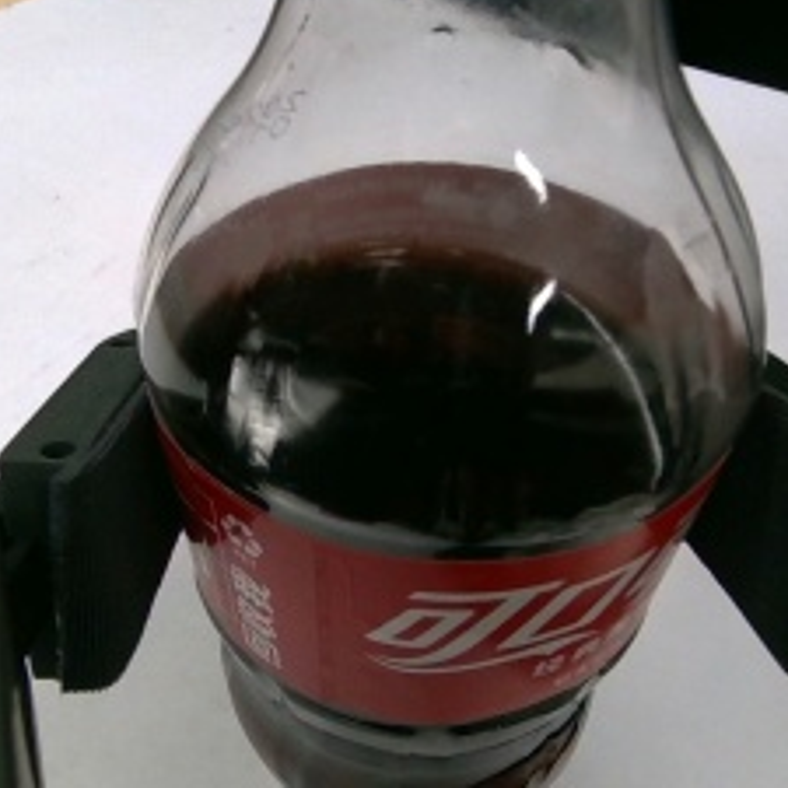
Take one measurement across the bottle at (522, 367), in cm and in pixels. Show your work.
Real size ≈ 6.2 cm
Endpoints: (145, 367), (758, 367)
Size in the image = 758 - 145 = 613 px
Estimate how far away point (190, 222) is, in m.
0.075
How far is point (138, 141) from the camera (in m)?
0.355
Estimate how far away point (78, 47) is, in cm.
41.9
